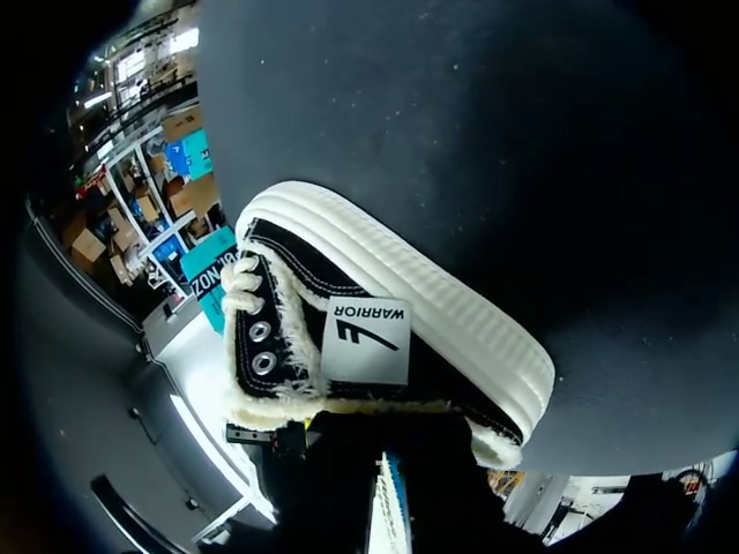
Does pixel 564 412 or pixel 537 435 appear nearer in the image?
pixel 564 412

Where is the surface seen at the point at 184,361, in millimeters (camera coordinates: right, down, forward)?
(-2856, 964, 2474)

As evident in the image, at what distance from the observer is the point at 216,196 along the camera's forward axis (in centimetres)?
116.3

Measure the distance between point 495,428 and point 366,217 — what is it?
0.394 ft

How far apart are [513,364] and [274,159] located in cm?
20.6

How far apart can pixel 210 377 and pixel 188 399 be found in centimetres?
49.7

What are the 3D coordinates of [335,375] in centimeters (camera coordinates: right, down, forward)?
(-1.9, 3.2, 9.1)

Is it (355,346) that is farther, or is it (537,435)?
(537,435)

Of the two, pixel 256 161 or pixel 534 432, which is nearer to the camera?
pixel 534 432

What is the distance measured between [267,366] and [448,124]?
11.6cm

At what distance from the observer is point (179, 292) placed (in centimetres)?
251.8

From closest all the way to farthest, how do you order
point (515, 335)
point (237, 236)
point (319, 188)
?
point (515, 335), point (319, 188), point (237, 236)

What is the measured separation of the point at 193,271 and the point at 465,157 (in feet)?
1.719

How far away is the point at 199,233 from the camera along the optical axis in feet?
7.077

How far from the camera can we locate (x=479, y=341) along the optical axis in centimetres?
9.7

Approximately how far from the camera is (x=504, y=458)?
87 mm

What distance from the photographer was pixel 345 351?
3.71 inches

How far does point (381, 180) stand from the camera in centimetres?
10.3

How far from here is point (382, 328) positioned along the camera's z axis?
0.321 ft

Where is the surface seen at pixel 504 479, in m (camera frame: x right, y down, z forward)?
(1.513, 2.359, 2.131)

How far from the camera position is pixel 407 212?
0.106 metres

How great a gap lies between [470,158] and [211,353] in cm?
379.0

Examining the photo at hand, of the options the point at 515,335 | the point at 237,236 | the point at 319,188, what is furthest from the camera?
the point at 237,236
